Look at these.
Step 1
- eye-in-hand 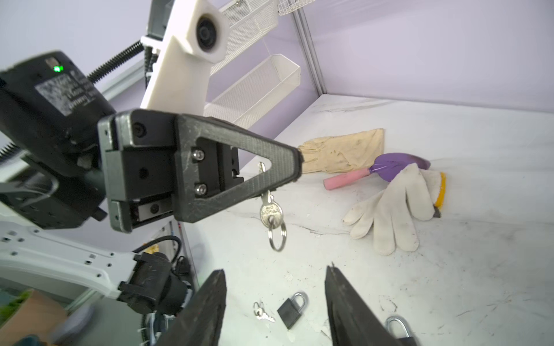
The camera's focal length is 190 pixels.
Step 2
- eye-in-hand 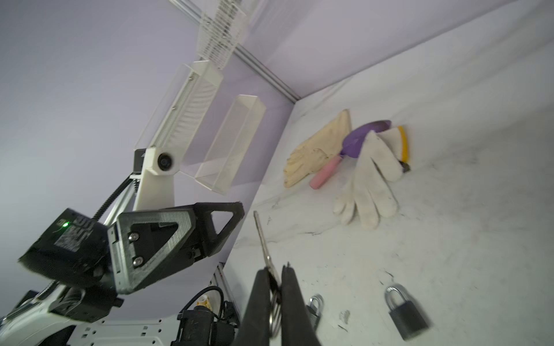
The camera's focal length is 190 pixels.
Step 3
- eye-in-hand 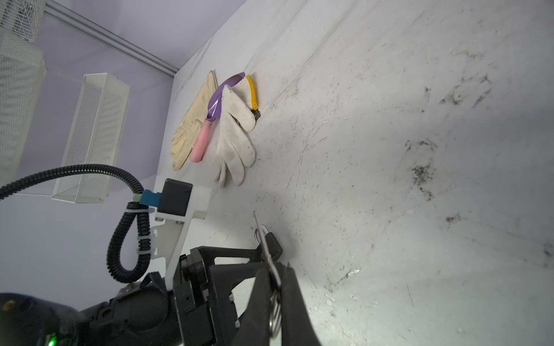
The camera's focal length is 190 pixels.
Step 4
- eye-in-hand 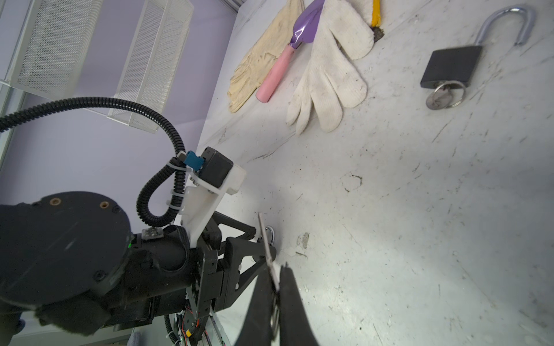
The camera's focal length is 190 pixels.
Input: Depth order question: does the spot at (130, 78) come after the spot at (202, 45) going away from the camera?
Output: no
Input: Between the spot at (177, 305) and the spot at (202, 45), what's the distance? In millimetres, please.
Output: About 681 mm apart.
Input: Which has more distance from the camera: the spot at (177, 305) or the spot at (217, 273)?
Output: It would be the spot at (177, 305).
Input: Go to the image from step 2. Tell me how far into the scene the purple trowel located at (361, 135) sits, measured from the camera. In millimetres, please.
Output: Roughly 407 mm from the viewpoint.
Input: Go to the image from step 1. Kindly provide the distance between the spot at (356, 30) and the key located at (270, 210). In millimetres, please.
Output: Somewhere around 649 mm.
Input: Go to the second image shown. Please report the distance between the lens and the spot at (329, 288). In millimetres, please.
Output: Around 345 mm.
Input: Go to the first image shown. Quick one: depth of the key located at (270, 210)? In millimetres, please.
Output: Somewhere near 121 mm.
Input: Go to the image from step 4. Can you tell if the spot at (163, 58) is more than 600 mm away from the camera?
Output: no
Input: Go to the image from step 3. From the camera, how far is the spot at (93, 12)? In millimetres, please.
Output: Maybe 564 mm.
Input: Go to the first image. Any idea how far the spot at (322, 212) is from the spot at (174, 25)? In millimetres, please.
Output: It comes to 398 mm.
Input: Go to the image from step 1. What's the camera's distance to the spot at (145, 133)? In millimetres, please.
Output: Somewhere near 109 mm.
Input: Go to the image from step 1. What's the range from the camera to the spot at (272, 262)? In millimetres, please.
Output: It's 409 mm away.
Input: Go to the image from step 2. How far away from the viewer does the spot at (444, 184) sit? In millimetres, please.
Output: The depth is 271 mm.
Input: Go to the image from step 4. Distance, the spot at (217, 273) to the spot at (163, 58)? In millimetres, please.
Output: Estimated: 482 mm.
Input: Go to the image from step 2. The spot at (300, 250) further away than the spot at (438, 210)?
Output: yes
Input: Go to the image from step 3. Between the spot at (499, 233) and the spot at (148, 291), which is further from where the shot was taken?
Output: The spot at (148, 291) lies farther out.
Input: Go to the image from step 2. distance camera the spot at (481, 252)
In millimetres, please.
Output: The camera is 216 mm from the spot at (481, 252).
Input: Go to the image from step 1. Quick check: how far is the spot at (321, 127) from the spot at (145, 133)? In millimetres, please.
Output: I get 603 mm.
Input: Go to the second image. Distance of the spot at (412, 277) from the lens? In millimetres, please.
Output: 256 mm from the camera.
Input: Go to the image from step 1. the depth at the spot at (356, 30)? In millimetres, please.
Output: 569 mm, roughly.
